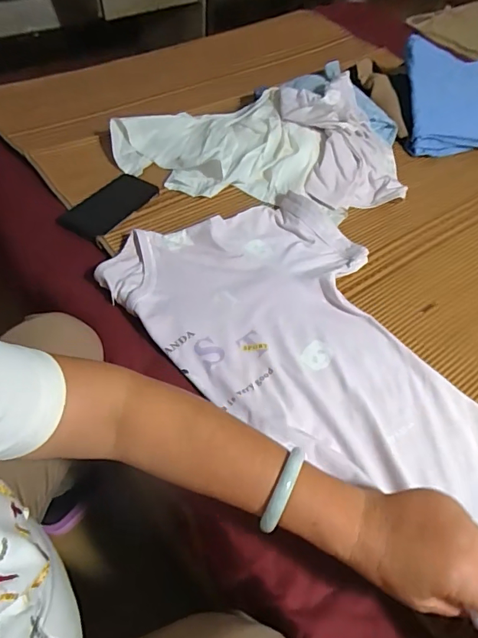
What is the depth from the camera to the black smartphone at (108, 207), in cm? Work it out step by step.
Edges: (71, 231), (148, 182)
Physical size across the line of sight ≈ 14.7 cm
Size in pixels = √((148 - 71)² + (231 - 182)²) = 91 px
Focal length ≈ 440 px
Distance from the camera = focal length × physical size / size in pixels = 440 × 14.7 / 91 = 71.1 cm
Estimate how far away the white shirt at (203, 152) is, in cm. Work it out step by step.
Edges: (122, 172), (320, 134)
Physical size across the line of sight ≈ 36.7 cm
Size in pixels = √((320 - 122)² + (172 - 134)²) = 202 px
Distance from the camera = focal length × physical size / size in pixels = 440 × 36.7 / 202 = 79.9 cm
